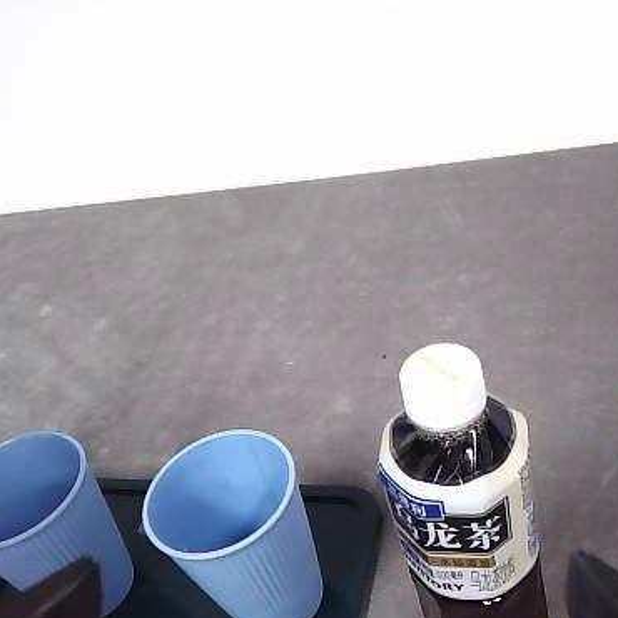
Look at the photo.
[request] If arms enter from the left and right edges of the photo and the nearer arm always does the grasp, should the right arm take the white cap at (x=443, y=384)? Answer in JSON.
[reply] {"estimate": "yes"}
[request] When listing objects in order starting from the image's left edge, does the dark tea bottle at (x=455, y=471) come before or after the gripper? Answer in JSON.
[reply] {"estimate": "after"}
